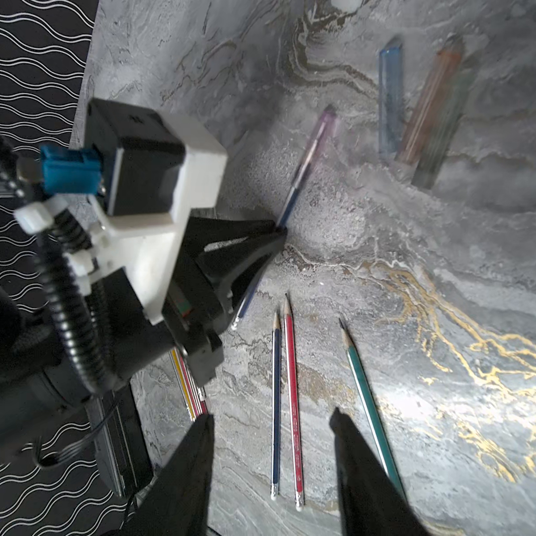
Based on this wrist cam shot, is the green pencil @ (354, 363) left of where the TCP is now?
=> no
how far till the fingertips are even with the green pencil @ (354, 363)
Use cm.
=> 8.5 centimeters
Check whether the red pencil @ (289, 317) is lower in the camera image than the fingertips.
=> no
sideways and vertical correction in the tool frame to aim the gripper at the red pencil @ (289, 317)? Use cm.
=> right 0.8 centimeters, down 5.6 centimeters
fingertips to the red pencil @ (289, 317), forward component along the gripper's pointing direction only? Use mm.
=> 134 millimeters
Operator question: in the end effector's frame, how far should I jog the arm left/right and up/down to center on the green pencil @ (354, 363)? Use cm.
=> right 4.9 centimeters, down 5.5 centimeters
